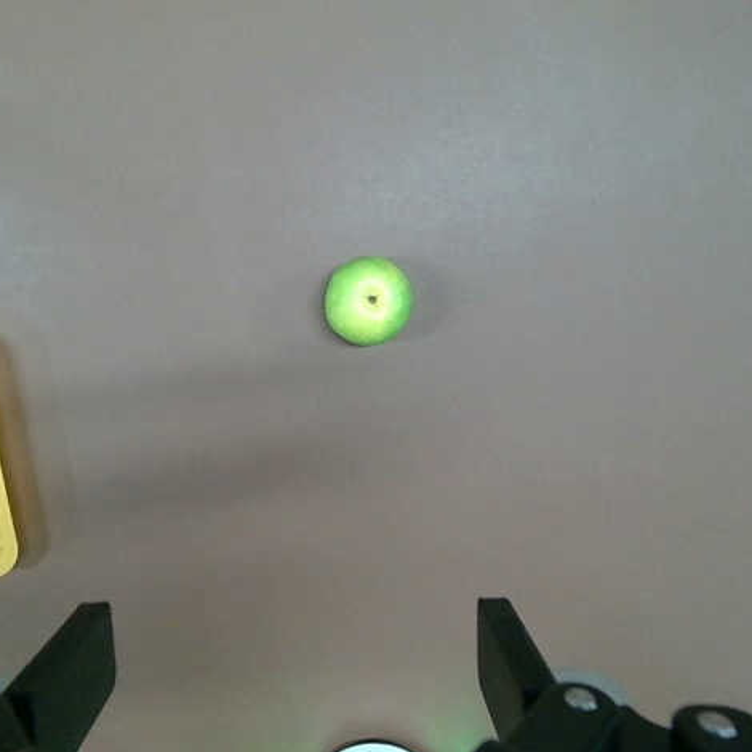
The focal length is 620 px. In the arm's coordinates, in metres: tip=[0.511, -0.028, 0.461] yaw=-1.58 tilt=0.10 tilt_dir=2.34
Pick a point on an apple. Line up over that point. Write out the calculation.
Apple: pixel (370, 300)
Where the gripper would land: (354, 360)
Error right in the picture: about 0.017 m
Error up in the picture: about 0.063 m
Picture right, in the arm's axes = (cos(yaw), sin(yaw)) = (cos(-1.58), sin(-1.58)) = (-0.009, -1.000)
Picture up, in the arm's axes = (-sin(yaw), cos(yaw)) = (1.000, -0.009)
Move = error right * picture right + error up * picture up = 0.017 * (-0.009, -1.000) + 0.063 * (1.000, -0.009) = (0.063, -0.018) m
Target = tip + move = (0.511, -0.028) + (0.063, -0.018) = (0.574, -0.046) m
Length of the move = sqrt(0.063^2 + (-0.018)^2) = 0.066 m
Lined up to begin with (within 0.02 m)? 0.066 >= 0.02, so no
